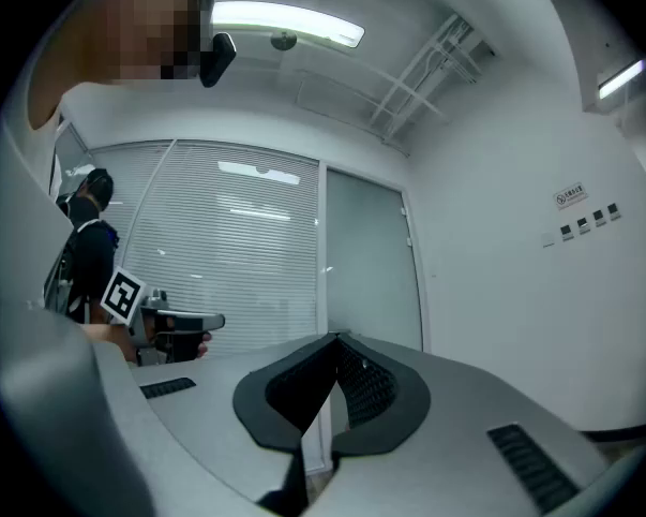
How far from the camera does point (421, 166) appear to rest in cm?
146.7

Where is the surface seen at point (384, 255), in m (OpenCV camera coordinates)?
(0.478, -0.020, 1.215)

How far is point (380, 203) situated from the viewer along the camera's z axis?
1353 mm

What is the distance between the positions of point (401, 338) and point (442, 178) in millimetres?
1482

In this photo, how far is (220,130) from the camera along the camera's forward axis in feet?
3.169

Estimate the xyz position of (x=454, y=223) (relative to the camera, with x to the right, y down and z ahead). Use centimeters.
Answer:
(110.7, -29.0, 110.5)

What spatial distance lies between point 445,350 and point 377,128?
2496 millimetres

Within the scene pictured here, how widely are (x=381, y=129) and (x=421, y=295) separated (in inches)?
77.42

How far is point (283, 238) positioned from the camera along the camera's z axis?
957 millimetres

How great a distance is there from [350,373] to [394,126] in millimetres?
2223

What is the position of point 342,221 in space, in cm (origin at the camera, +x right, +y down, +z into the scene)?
(14.1, -27.3, 116.9)

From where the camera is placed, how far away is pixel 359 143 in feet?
4.720

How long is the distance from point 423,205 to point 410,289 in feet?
2.903

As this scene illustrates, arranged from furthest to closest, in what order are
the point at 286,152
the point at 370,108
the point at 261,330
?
the point at 370,108 → the point at 286,152 → the point at 261,330

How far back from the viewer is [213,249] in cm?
80.9

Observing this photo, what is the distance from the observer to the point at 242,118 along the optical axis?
1.058 m

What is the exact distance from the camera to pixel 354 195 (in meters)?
1.273

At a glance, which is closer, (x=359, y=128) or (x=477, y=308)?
(x=477, y=308)

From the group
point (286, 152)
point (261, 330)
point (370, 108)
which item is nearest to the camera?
point (261, 330)

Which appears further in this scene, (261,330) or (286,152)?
(286,152)

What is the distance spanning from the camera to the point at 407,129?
1621 millimetres

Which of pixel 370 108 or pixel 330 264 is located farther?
pixel 370 108

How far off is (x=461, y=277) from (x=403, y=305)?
523 mm
